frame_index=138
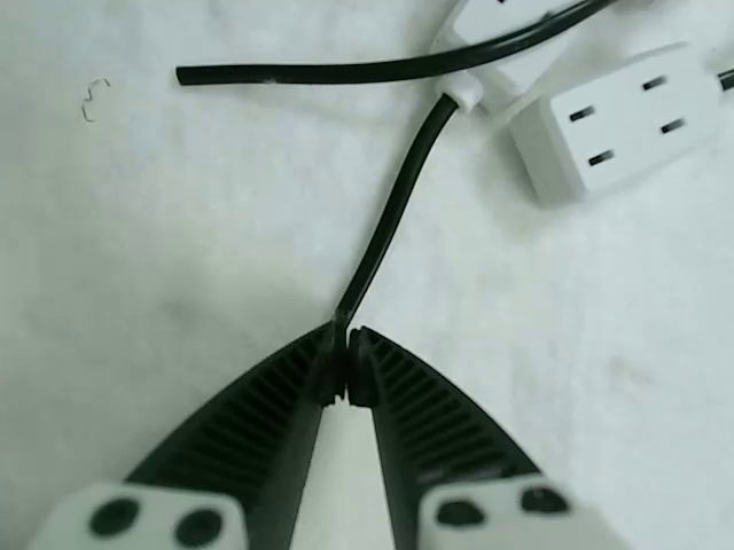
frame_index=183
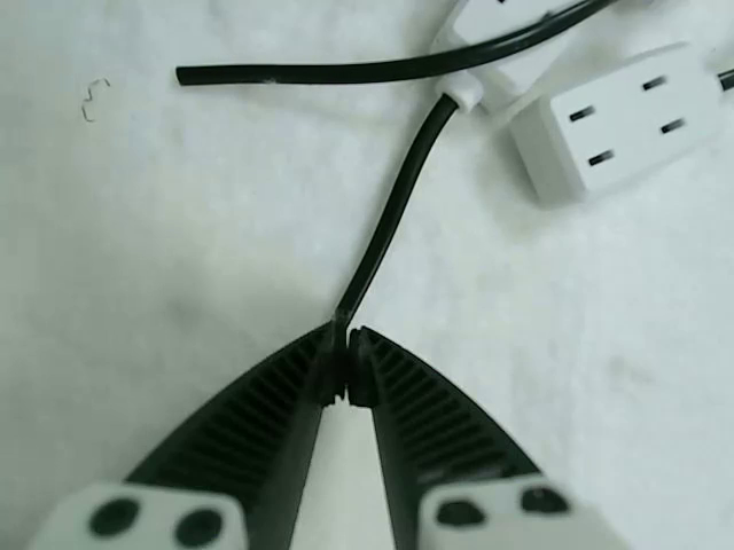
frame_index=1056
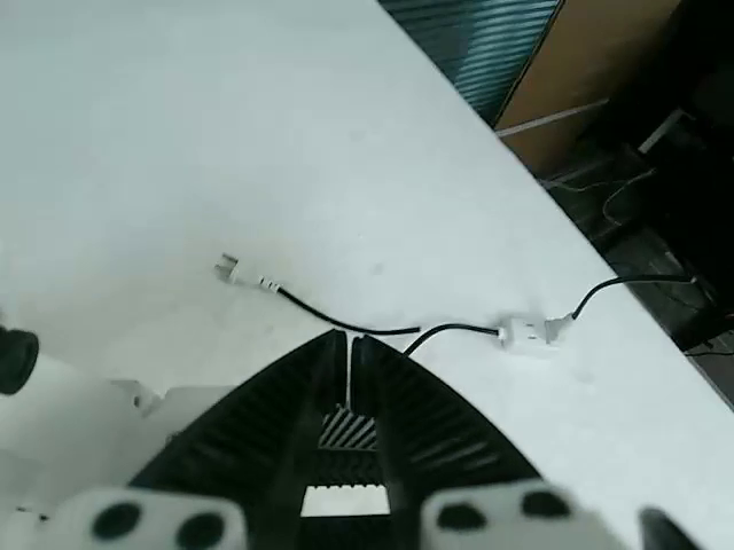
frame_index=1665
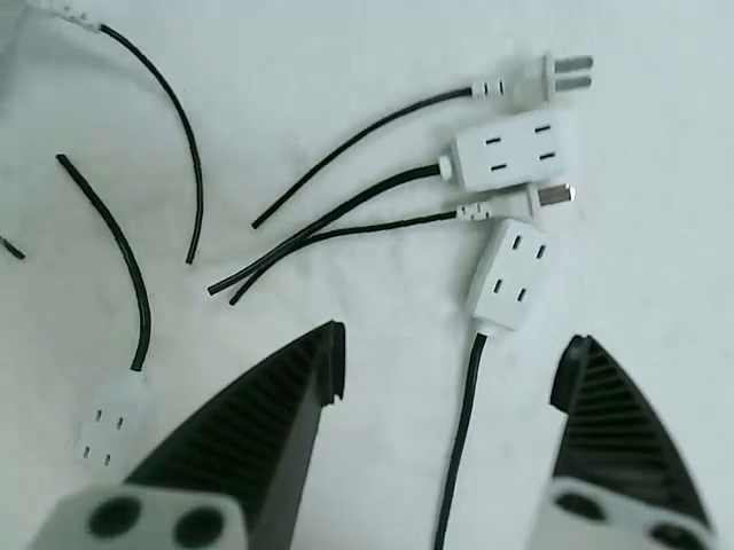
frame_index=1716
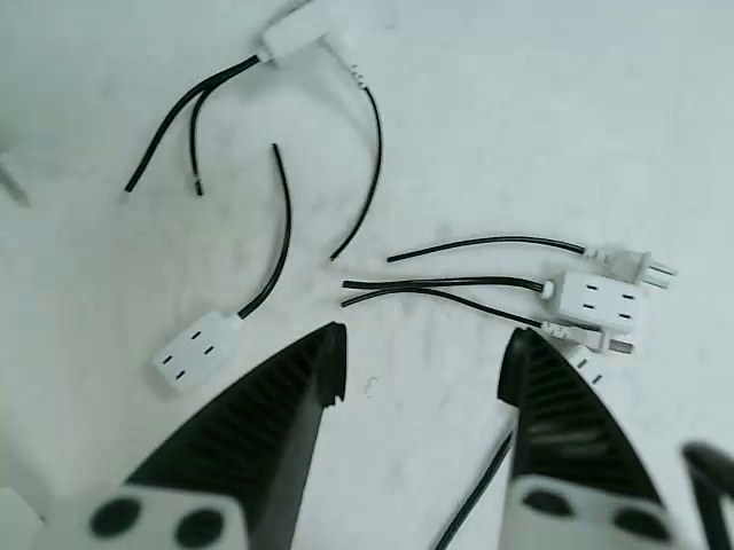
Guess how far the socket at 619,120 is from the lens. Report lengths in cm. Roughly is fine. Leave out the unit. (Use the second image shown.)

13

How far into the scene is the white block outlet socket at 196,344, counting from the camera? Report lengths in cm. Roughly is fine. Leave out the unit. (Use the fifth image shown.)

32

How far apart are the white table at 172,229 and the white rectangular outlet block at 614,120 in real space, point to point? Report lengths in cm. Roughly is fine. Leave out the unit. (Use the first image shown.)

11

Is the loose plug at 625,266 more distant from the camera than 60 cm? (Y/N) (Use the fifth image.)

N

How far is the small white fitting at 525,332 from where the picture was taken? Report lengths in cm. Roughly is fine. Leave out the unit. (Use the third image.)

42

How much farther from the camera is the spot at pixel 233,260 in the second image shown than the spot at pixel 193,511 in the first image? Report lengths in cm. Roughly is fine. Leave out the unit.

7

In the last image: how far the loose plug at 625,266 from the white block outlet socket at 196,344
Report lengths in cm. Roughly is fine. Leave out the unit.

27

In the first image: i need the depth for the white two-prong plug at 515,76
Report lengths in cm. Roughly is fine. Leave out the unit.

13

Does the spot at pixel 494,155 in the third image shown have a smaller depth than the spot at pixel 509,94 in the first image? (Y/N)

N

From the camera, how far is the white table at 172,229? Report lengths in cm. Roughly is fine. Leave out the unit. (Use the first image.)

14

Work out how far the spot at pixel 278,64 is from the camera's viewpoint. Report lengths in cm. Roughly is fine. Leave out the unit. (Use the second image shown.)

14

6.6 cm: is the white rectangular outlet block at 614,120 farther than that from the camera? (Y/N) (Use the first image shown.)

Y

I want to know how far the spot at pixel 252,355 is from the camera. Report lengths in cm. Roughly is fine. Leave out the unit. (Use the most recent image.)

33

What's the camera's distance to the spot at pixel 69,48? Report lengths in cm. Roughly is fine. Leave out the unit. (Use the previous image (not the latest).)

27

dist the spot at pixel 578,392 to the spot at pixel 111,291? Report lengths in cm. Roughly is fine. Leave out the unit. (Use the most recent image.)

32

